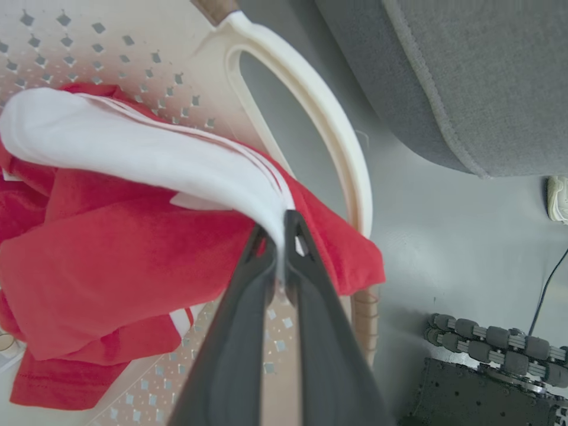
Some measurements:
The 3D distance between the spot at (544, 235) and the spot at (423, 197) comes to 65.8 centimetres.
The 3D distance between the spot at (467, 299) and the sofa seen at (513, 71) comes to 43.4 centimetres.
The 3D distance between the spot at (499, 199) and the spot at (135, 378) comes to 72.1 centimetres.
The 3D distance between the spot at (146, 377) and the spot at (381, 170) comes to 34.0 centimetres.
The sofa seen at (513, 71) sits 21.4 centimetres from the camera.
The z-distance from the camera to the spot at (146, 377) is 22.8 centimetres.
